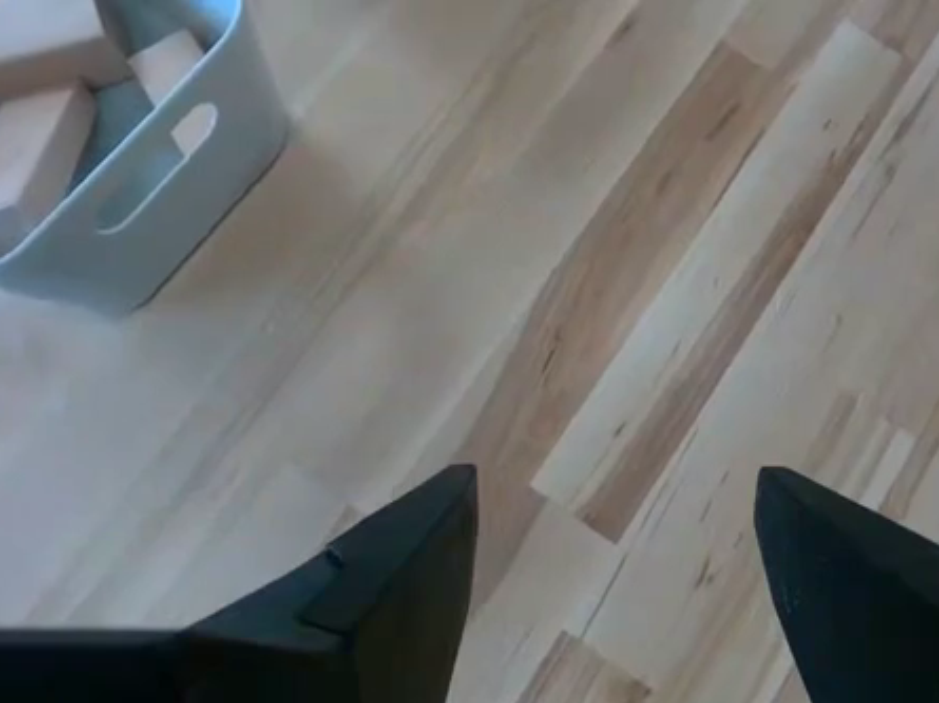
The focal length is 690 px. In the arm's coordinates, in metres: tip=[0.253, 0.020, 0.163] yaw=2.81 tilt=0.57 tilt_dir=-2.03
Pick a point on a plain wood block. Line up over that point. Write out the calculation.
Plain wood block: pixel (24, 45)
Spot straight below the gripper: (557, 520)
Gap right in the picture ≈ -0.219 m
Gap up in the picture ≈ 0.187 m
Picture right, in the arm's axes = (cos(yaw), sin(yaw)) = (cos(2.81), sin(2.81)) = (-0.946, 0.326)
Picture up, in the arm's axes = (-sin(yaw), cos(yaw)) = (-0.326, -0.946)
Move = gap right × picture right + gap up × picture up = -0.219 × (-0.946, 0.326) + 0.187 × (-0.326, -0.946) = (0.146, -0.248) m
New position = tip + move = (0.253, 0.020) + (0.146, -0.248) = (0.399, -0.228) m
Length of the move = √(0.146² + (-0.248)²) = 0.288 m
Lined up before the move (within 0.02 m)? 0.288 ≥ 0.02, so no
